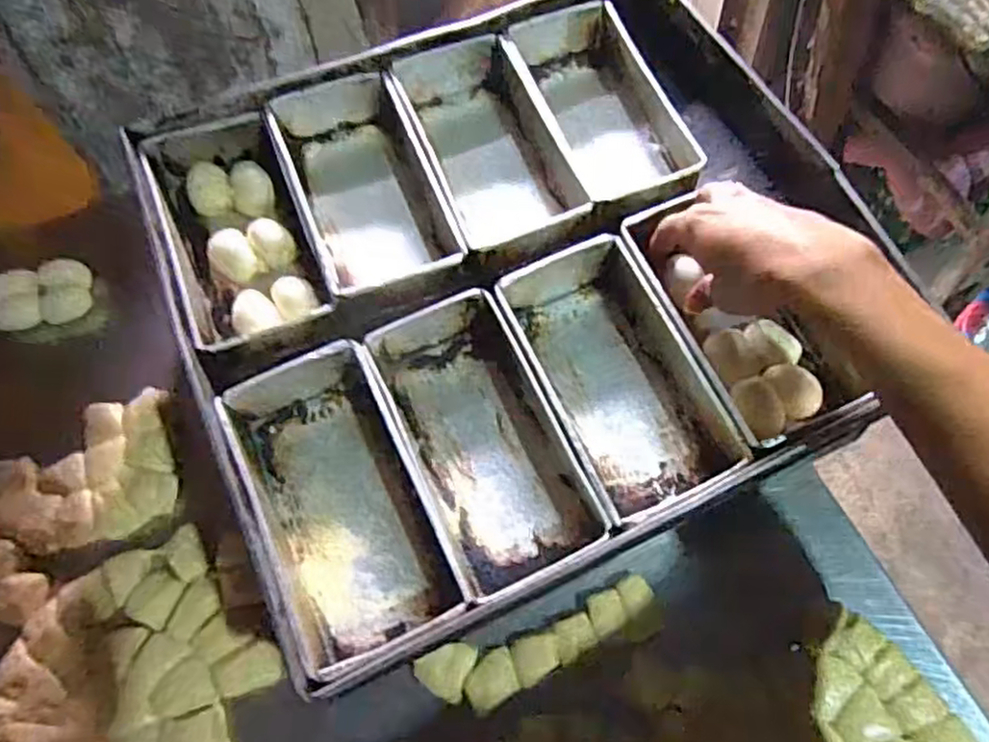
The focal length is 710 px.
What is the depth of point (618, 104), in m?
0.569
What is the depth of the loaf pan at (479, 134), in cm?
57.6
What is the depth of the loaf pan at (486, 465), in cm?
48.2
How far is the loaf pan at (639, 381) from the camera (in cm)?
50.3
